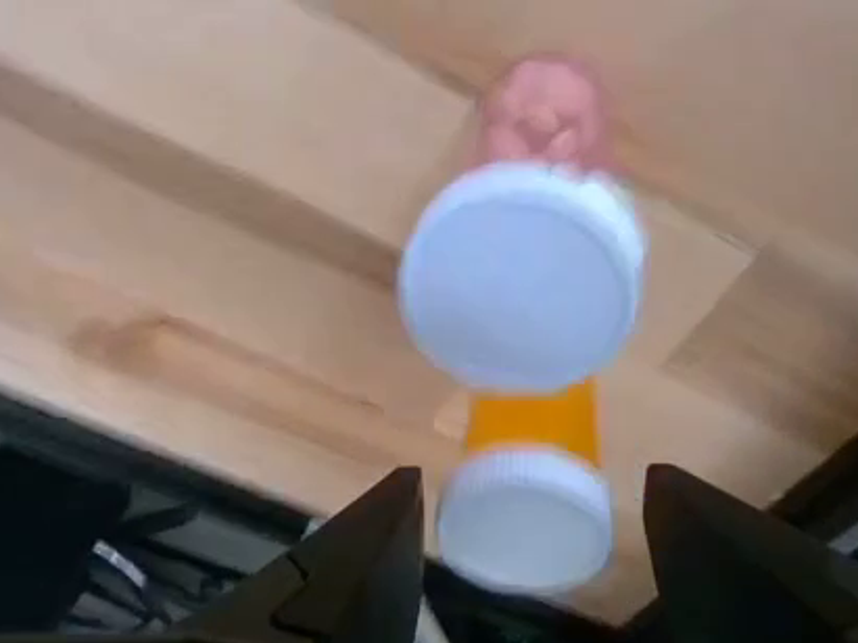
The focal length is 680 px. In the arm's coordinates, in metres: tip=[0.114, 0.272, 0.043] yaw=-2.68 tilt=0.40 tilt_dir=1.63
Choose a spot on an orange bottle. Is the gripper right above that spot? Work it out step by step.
Orange bottle: at (529, 479)
Spot straight below the gripper: (546, 491)
Error right in the image ≈ -0.002 m
Error up in the image ≈ 0.016 m
Image right, in the arm's axes = (cos(yaw), sin(yaw)) = (cos(-2.68), sin(-2.68)) = (-0.895, -0.445)
Image up, in the arm's axes = (-sin(yaw), cos(yaw)) = (0.445, -0.895)
Move = error right × image right + error up × image up = -0.002 × (-0.895, -0.445) + 0.016 × (0.445, -0.895) = (0.009, -0.013) m
Goal = tip + move = (0.114, 0.272) + (0.009, -0.013) = (0.123, 0.259) m
Distance to move = √(0.009² + (-0.013)²) = 0.016 m
Lined up (within 0.02 m)? 0.016 < 0.02, so yes
